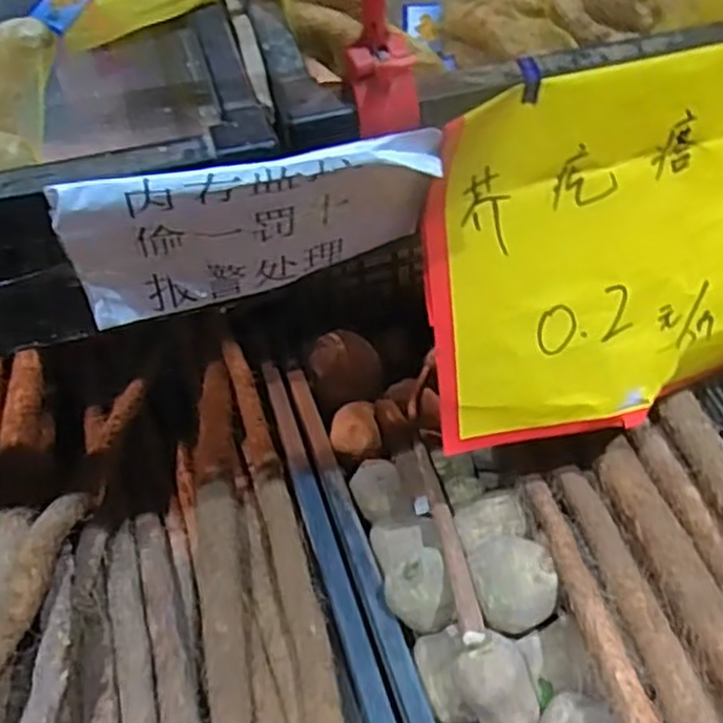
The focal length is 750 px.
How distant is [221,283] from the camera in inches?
18.05

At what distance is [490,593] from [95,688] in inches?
13.31

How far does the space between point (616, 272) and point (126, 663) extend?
1.702 feet

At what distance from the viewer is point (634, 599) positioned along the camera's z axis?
1.847 feet

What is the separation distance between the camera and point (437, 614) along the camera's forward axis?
0.628m

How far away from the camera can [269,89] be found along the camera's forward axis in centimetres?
41.9

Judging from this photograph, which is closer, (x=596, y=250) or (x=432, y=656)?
(x=596, y=250)

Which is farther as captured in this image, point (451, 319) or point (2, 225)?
point (451, 319)

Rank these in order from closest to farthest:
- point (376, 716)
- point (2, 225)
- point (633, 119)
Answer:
1. point (2, 225)
2. point (633, 119)
3. point (376, 716)

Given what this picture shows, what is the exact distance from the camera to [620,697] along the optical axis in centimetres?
51.0

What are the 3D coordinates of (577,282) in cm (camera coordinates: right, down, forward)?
(14.9, -5.5, 51.9)

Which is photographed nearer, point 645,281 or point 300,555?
point 645,281

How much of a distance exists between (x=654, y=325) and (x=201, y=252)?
0.336 m

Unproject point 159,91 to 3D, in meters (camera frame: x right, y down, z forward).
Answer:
(-0.138, -0.184, 0.513)

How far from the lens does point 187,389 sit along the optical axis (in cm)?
89.4

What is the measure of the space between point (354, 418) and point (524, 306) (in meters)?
0.363

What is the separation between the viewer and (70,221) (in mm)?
372

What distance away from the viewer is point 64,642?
0.591 meters

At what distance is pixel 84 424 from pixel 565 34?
2.049 feet

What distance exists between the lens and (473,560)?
24.46 inches

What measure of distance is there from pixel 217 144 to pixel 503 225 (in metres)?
0.196

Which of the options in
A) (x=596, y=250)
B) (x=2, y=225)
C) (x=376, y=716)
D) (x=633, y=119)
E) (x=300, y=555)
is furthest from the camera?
(x=300, y=555)

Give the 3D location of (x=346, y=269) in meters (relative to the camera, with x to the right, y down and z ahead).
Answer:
(-0.019, -0.114, 0.932)
